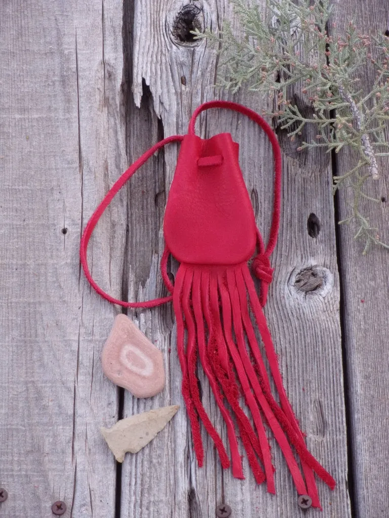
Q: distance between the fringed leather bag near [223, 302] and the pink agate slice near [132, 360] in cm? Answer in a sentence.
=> As the crow flies, the fringed leather bag near [223, 302] to the pink agate slice near [132, 360] is 6.9 centimetres.
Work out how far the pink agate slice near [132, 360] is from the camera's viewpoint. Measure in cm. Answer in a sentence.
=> Along the camera's viewing axis, the pink agate slice near [132, 360] is 49.7 centimetres out.
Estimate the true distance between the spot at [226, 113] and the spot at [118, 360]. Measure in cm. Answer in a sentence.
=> The spot at [226, 113] and the spot at [118, 360] sit about 18.3 centimetres from each other.
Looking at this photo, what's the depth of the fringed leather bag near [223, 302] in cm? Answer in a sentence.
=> From the viewpoint of this photo, the fringed leather bag near [223, 302] is 49.6 centimetres away.
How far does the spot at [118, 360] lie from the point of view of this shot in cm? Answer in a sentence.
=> Along the camera's viewing axis, the spot at [118, 360] is 49.7 centimetres out.
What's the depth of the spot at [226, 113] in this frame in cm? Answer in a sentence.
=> The distance between the lens and the spot at [226, 113] is 53.4 centimetres.
